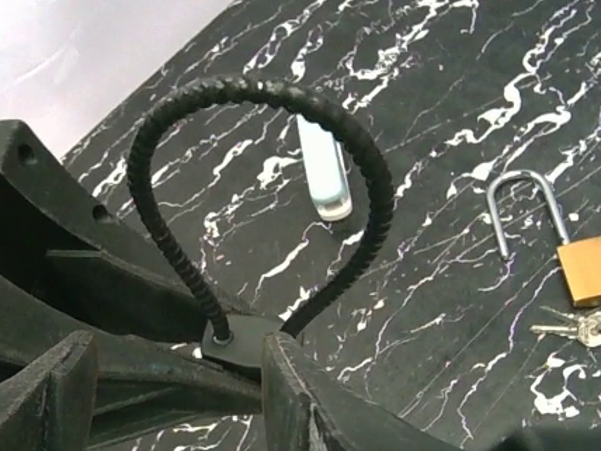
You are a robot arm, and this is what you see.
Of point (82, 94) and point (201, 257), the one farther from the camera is point (82, 94).
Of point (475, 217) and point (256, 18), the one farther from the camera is point (256, 18).
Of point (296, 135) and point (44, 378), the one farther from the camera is point (296, 135).
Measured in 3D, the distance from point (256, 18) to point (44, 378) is 72 cm.
